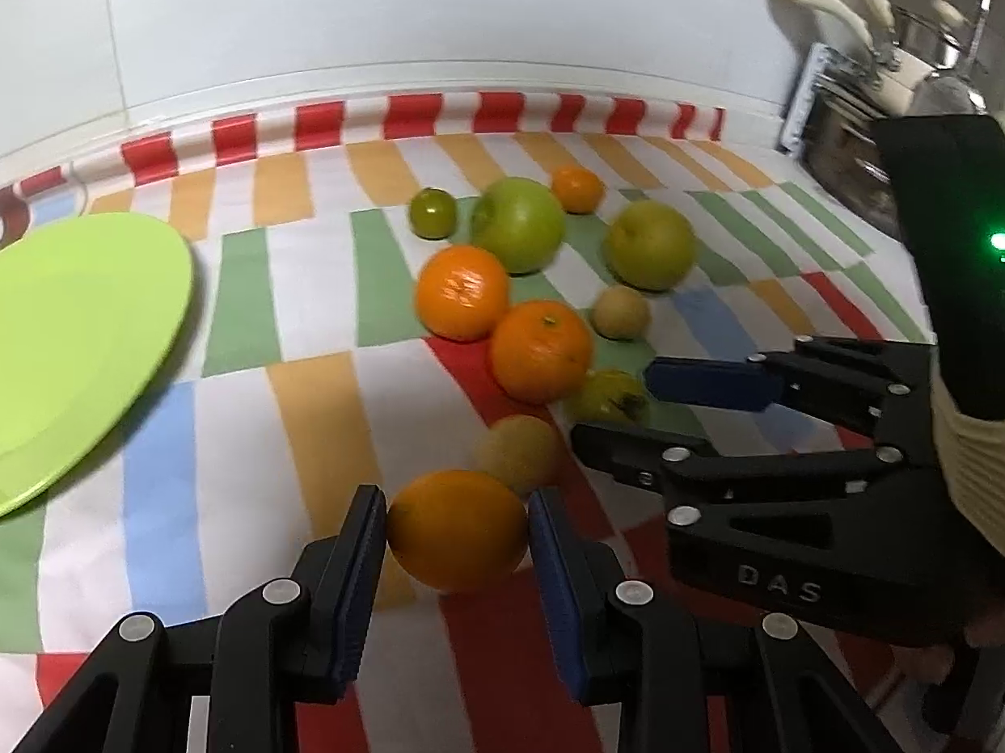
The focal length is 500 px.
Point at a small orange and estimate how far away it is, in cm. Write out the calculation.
Pixel: (541, 347)
Endpoints: (541, 300), (541, 403)
Size in the image = 403 - 300 = 103 px
Actual size ≈ 3.9 cm
Depth = focal length × actual size / size in the image = 500 × 3.9 / 103 = 18.9 cm
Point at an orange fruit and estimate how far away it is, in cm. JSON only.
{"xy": [455, 526], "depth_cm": 11.0}
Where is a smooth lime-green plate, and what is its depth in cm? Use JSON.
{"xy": [28, 362], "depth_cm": 18.4}
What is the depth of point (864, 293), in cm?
29.5
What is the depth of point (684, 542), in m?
0.098
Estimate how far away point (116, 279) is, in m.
0.222
